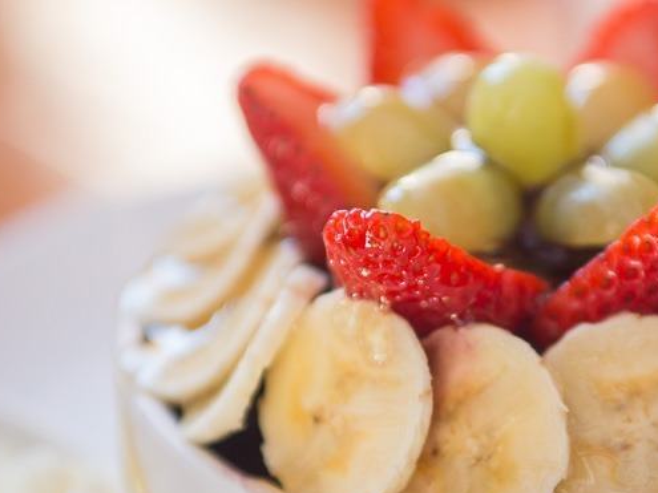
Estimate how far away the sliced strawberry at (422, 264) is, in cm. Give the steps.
Edge pixels: (322, 232), (526, 326)
Physical size ≈ 3.4 cm
Apparent size = √((526 − 322)² + (326 − 232)²) = 225 px
Focal length ≈ 2050 px
Depth = focal length × physical size / apparent size = 2050 × 3.4 / 225 = 31.0 cm
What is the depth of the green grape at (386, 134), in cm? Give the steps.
Edge pixels: (359, 169), (447, 113)
Physical size ≈ 1.8 cm
Apparent size = √((447 − 359)² + (169 − 113)²) = 104 px
Depth = focal length × physical size / apparent size = 2050 × 1.8 / 104 = 35.5 cm
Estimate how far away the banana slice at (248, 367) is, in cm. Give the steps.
Edge pixels: (321, 274), (197, 444)
Physical size ≈ 3.4 cm
Apparent size = √((321 − 197)² + (444 − 274)²) = 210 px
Depth = focal length × physical size / apparent size = 2050 × 3.4 / 210 = 33.2 cm
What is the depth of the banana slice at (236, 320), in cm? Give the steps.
Edge pixels: (137, 381), (302, 261)
Physical size ≈ 3.4 cm
Apparent size = √((302 − 137)² + (381 − 261)²) = 204 px
Depth = focal length × physical size / apparent size = 2050 × 3.4 / 204 = 34.2 cm
